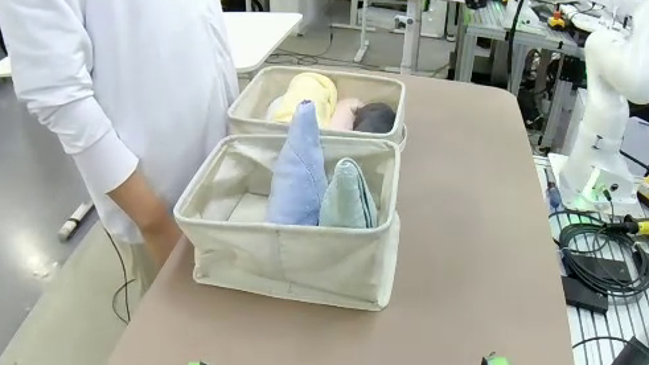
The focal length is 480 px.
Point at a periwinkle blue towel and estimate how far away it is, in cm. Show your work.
Pixel: (300, 183)
Edges: (276, 159), (324, 167)
Apparent size = sqrt((324 - 276)**2 + (167 - 159)**2) = 49 px
Physical size ~ 6.7 cm
Depth = focal length * physical size / apparent size = 480 * 6.7 / 49 = 65.6 cm
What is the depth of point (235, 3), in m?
3.95
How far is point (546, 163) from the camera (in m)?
1.18
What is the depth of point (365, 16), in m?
3.97
